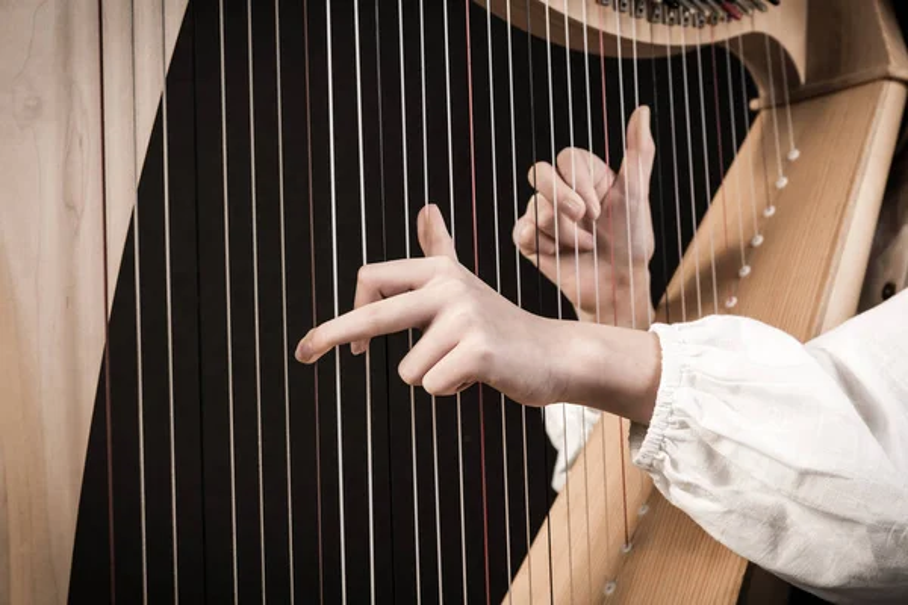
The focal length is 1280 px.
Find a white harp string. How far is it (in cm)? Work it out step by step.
Pixel: (637, 185)
Edge pixels: (633, 17), (642, 484)
Apparent size = √((642 - 633)² + (484 - 17)²) = 467 px
Real size ≈ 33.5 cm
Distance from the camera = focal length × real size / apparent size = 1280 × 33.5 / 467 = 91.8 cm
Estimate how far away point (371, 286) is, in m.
0.636
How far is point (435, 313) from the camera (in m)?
0.629
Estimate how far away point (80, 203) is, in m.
0.573
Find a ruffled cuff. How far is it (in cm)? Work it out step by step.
Pixel: (663, 400)
Edge pixels: (643, 469), (675, 328)
Apparent size = √((675 - 643)² + (469 - 328)²) = 145 px
Real size ≈ 7.9 cm
Distance from the camera = focal length × real size / apparent size = 1280 × 7.9 / 145 = 69.7 cm
